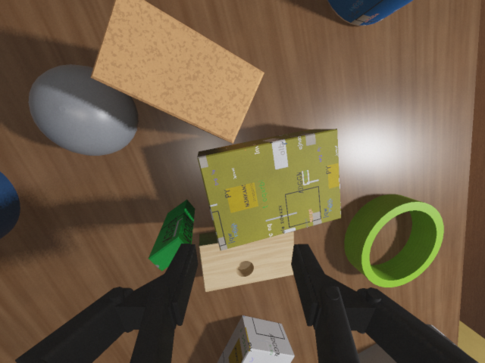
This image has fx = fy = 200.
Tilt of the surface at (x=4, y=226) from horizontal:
81°
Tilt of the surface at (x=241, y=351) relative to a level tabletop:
90°
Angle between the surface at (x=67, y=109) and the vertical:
83°
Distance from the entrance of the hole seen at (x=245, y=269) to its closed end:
1 cm
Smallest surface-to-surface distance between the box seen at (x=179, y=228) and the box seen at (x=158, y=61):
6 cm
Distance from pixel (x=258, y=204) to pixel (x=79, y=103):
11 cm
